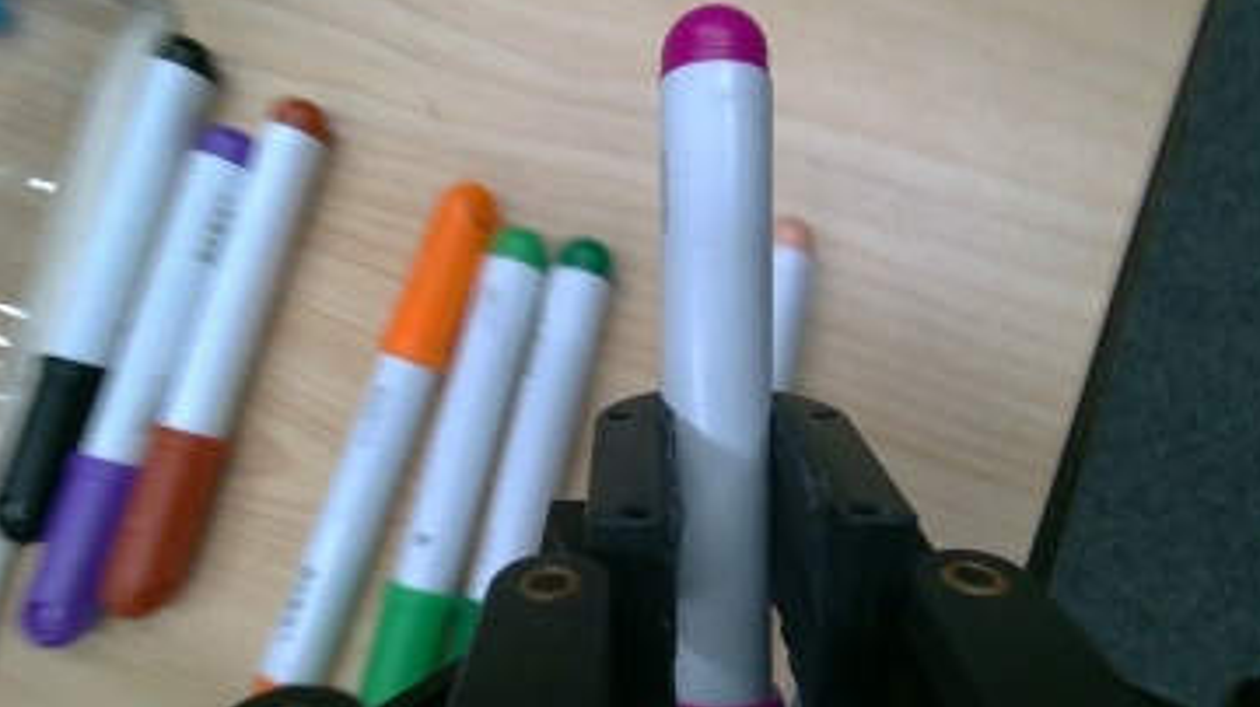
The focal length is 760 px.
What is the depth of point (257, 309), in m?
0.190
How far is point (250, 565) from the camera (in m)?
0.192
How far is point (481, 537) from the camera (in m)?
0.183
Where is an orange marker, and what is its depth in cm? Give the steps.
Location: (418, 341)
Opposite edges: (352, 430), (408, 451)
Size in pixels = √((408 − 352)² + (451 − 430)²) = 60 px
Actual size ≈ 1.4 cm
Distance from the camera = focal length × actual size / size in pixels = 760 × 1.4 / 60 = 17.7 cm
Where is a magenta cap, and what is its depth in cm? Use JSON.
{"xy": [715, 33], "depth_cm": 9.9}
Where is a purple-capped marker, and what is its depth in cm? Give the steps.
Location: (61, 610)
Opposite edges: (44, 645), (222, 126)
Size in pixels = √((222 − 44)² + (645 − 126)²) = 549 px
Actual size ≈ 13.4 cm
Distance from the camera = focal length × actual size / size in pixels = 760 × 13.4 / 549 = 18.6 cm
